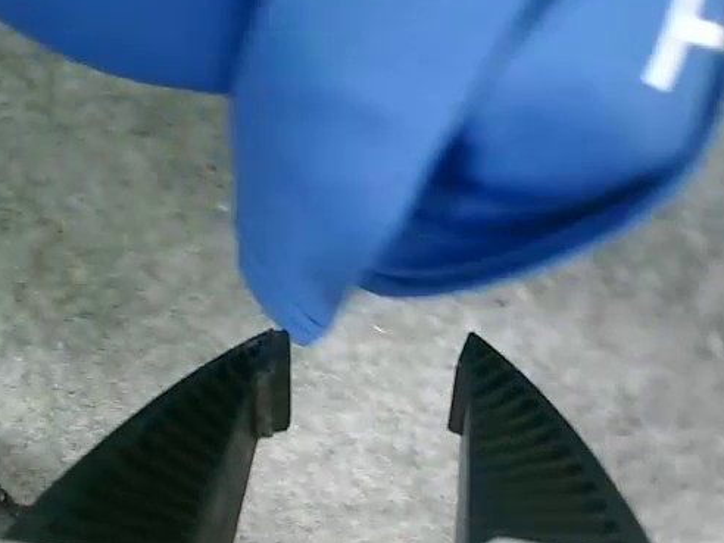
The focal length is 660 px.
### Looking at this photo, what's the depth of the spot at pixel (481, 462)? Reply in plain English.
9.6 cm.

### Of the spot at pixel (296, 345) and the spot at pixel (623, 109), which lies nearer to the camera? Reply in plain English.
Pretty sure it's the spot at pixel (623, 109).

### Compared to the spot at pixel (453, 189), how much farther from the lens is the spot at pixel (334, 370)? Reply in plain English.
The spot at pixel (334, 370) sits 4.3 cm further back.

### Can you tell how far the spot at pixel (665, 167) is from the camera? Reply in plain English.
Maybe 15.4 cm.

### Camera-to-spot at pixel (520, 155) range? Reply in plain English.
I'd say 15.4 cm.

